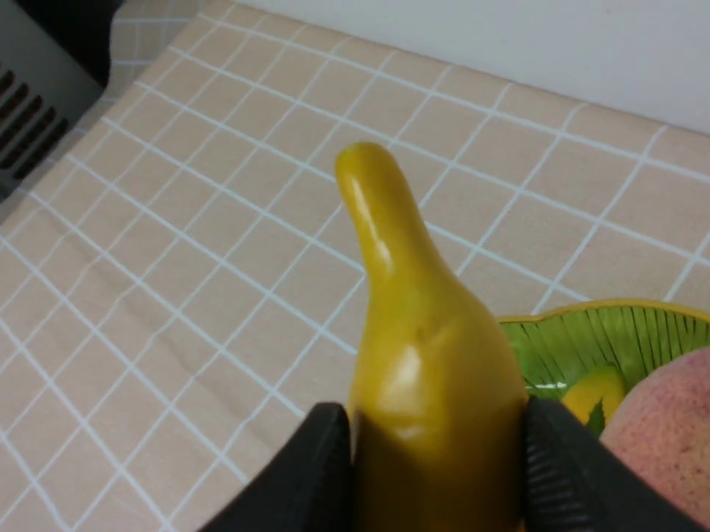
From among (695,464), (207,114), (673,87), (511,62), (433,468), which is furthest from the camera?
(207,114)

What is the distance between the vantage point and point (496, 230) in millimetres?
328

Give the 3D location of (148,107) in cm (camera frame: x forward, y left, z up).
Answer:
(52.9, 15.5, 12.0)

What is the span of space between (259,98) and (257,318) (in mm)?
180

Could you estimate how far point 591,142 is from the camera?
0.331 meters

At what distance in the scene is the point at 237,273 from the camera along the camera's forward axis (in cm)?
39.1

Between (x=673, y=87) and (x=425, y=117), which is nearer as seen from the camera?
(x=673, y=87)

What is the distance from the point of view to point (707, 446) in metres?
0.179

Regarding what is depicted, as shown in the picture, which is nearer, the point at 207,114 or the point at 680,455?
the point at 680,455

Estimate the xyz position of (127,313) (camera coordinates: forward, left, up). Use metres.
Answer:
(0.413, 0.134, -0.028)

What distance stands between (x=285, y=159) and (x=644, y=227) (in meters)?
0.224

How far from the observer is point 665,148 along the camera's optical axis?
0.311m

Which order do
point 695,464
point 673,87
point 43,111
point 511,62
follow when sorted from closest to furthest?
point 695,464 → point 673,87 → point 511,62 → point 43,111

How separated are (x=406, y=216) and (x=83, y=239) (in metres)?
0.404

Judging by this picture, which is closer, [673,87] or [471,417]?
[471,417]

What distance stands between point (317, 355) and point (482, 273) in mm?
91

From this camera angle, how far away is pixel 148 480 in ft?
1.114

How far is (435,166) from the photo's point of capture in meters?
0.369

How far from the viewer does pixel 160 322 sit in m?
0.397

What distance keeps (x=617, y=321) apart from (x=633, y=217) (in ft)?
0.267

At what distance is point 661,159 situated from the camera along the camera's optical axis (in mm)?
309

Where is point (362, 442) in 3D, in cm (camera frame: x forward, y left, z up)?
(10.9, -0.1, -2.9)

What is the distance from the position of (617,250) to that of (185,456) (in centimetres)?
22.9
